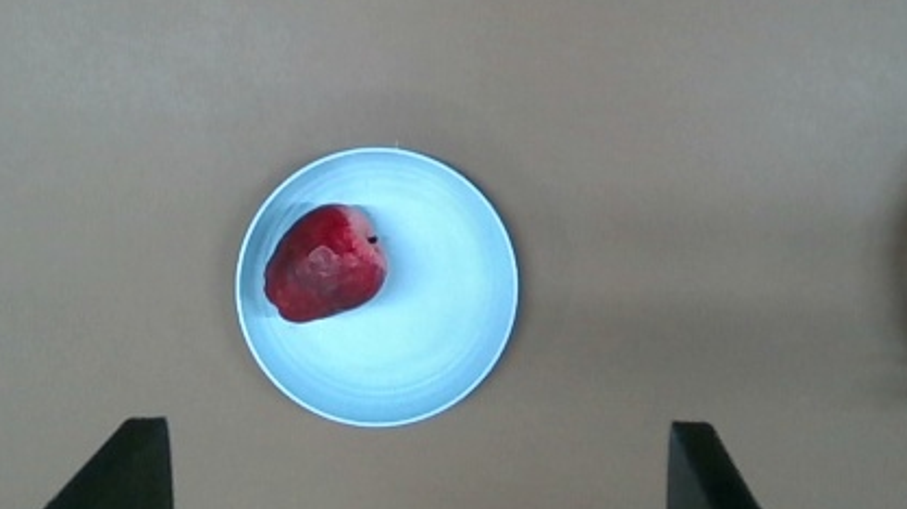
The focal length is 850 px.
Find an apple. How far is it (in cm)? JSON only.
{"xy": [325, 266], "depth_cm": 54.3}
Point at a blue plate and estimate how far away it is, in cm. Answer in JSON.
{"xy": [401, 362], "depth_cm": 61.0}
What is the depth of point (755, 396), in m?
0.63
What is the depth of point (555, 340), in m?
0.62
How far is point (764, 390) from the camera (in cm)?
63.3
